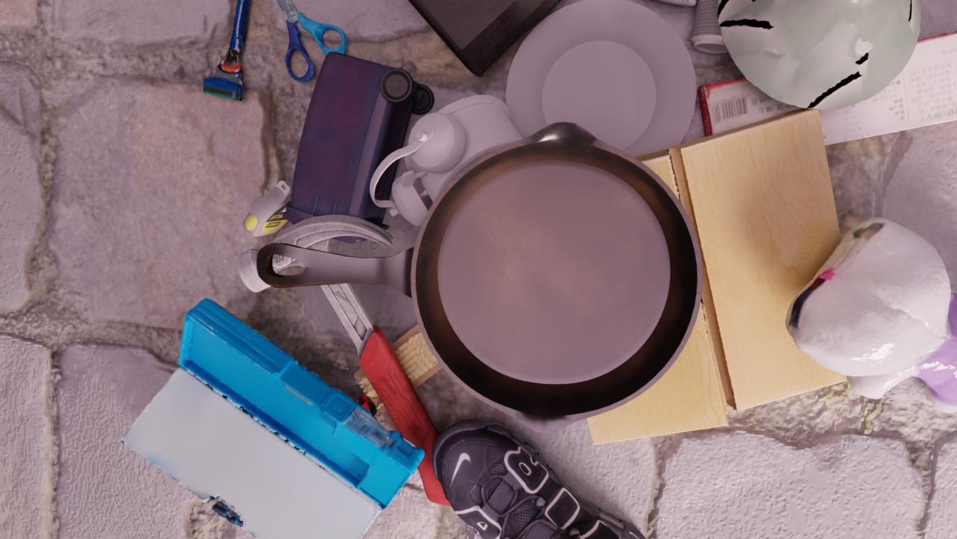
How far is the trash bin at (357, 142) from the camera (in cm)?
63.9
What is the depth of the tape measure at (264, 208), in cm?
66.7
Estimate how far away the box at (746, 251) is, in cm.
60.9
